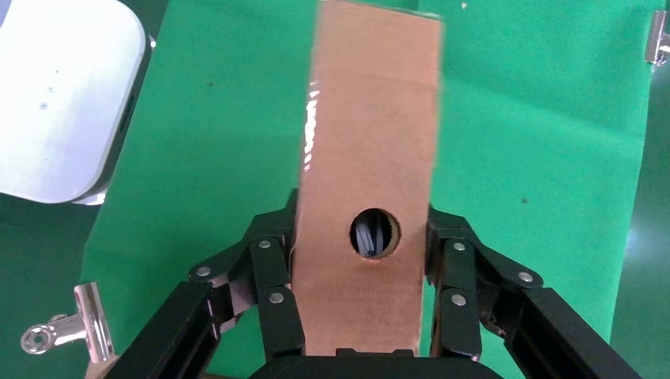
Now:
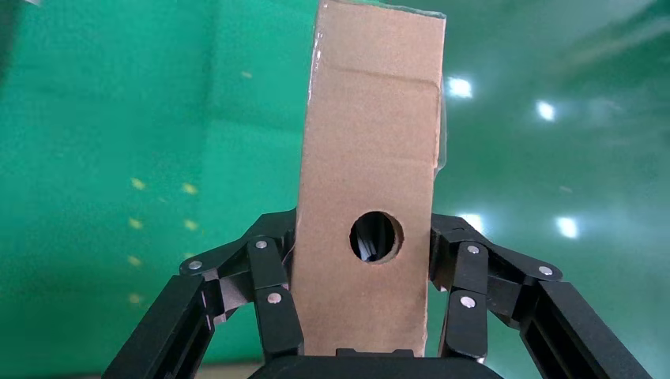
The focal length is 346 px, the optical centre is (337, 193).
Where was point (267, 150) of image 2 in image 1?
[467, 115]
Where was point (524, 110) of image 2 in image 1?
out of view
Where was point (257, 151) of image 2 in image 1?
[454, 115]
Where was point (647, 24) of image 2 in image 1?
out of view
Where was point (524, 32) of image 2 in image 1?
out of view
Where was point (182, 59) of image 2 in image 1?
out of view
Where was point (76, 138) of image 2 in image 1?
[232, 70]
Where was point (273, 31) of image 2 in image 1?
out of view
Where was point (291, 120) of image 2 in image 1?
[507, 74]
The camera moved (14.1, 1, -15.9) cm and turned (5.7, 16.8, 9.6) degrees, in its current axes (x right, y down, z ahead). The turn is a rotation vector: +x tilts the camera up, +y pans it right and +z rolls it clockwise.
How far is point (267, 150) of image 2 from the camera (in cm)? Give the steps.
Same point in image 1: (467, 115)
Lens distortion: small
Corrected for the turn = (467, 115) rotated by (-5.7, -16.8, -9.6) degrees = (348, 143)
Shift in x = 348 − 267 = 81 px
Pixels from centre = 348 − 337 = 11 px
Depth = (focal length × move right − pixels from centre × move ahead) ÷ shift = (346 × 14.1 − 11 × (-15.9)) ÷ 81 = (4878.6 − (-174.9)) ÷ 81 = 5053.5 ÷ 81 = 62.4 cm
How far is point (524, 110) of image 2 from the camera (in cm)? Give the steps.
Same point in image 1: out of view, so can't triangulate
Estimated depth ≈ 85.6 cm
